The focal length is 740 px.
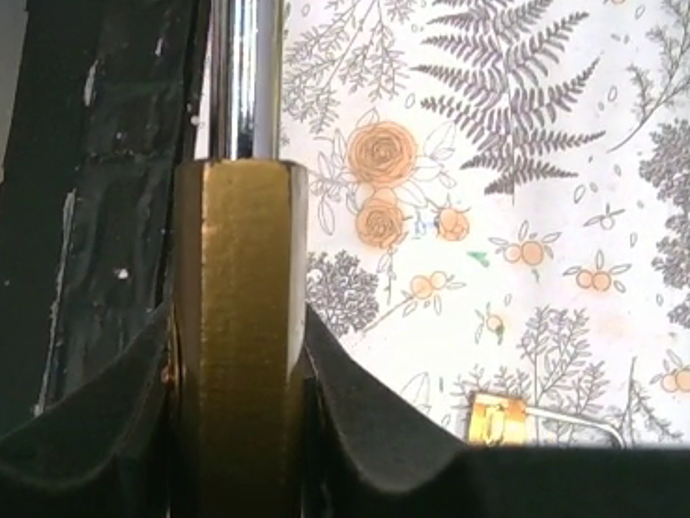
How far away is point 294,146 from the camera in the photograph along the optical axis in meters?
0.43

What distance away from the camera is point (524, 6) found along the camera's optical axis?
1.428 feet

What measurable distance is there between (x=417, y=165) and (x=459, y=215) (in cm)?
3.7

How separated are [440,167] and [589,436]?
15.9 centimetres

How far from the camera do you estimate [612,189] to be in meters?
0.41

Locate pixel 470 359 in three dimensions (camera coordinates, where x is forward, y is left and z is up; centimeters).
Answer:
(40.1, -6.4, -5.2)

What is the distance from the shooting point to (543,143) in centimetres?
41.9

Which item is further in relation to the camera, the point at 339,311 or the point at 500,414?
the point at 339,311

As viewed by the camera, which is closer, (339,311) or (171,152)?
(339,311)

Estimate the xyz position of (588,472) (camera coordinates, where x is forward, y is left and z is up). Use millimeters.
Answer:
(36, -11, -10)

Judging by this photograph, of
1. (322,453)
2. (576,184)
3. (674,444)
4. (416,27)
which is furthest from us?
(416,27)

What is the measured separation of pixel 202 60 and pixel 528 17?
7.74 inches

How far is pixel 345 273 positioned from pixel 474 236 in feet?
0.24

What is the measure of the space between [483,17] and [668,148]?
0.12 meters

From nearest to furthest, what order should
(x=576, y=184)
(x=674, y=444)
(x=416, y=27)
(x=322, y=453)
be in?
(x=322, y=453), (x=674, y=444), (x=576, y=184), (x=416, y=27)

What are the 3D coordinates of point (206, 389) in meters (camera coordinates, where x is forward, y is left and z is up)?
(0.080, 0.015, -0.014)

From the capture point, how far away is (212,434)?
0.08m

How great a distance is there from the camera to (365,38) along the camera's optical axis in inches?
17.44

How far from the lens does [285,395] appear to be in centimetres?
8.1

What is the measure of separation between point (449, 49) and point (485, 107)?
0.137 ft

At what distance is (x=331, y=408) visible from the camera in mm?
92

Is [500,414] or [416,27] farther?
[416,27]

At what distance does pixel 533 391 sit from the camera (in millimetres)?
395
